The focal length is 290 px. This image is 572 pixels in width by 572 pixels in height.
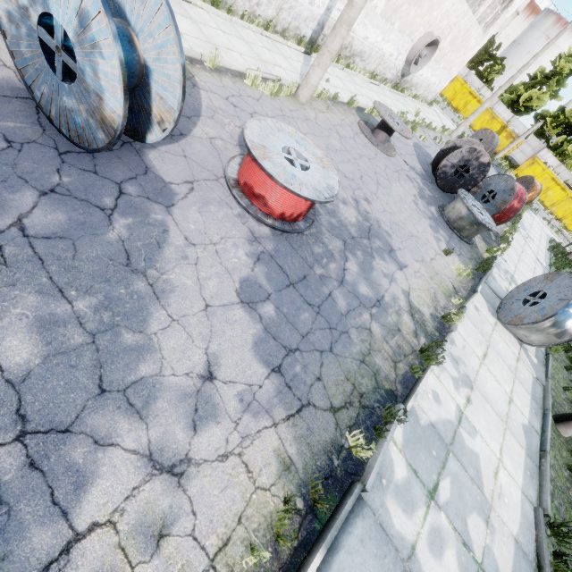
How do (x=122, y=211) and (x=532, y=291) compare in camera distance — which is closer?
(x=122, y=211)

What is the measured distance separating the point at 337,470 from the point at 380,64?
21.7 m

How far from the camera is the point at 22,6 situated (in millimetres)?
3121

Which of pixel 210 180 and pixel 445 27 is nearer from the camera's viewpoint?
pixel 210 180

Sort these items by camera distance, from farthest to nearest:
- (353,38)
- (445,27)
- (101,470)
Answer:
(445,27) > (353,38) > (101,470)

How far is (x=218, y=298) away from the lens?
390 centimetres

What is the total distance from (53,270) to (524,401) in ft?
31.5

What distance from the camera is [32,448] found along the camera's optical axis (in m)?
2.28

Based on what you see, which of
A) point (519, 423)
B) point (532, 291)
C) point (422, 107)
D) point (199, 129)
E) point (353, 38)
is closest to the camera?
point (199, 129)

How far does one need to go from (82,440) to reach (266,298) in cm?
263

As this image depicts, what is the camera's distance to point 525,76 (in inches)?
2239

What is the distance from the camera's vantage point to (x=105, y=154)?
4.13 m

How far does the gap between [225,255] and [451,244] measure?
8.86 m

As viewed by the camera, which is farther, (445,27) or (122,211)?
(445,27)

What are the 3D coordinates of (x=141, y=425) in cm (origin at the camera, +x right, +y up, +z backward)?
(-138, -133, -272)

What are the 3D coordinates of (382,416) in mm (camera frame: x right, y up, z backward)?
(1474, -1990, -4348)

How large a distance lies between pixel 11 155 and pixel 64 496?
3.74 meters

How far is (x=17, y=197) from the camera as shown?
10.5 ft

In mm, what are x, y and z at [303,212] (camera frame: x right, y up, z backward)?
(334, 1412, -5477)

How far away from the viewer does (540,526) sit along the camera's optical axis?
15.8 ft

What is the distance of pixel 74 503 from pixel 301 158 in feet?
18.6

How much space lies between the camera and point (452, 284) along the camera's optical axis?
27.1 ft

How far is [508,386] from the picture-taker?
6922 mm
